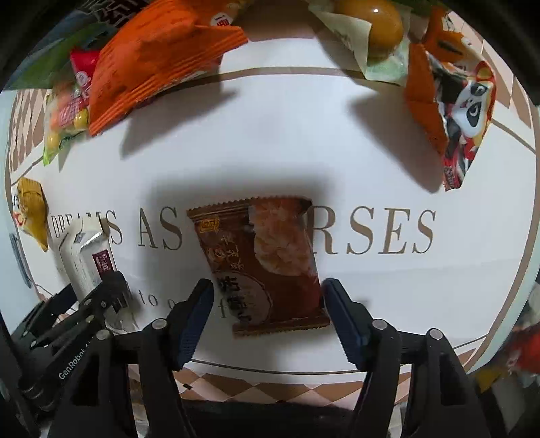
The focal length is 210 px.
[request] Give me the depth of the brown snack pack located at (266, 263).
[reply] I'd estimate 0.112 m.
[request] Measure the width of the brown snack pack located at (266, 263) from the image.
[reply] About 0.059 m, judging by the image.
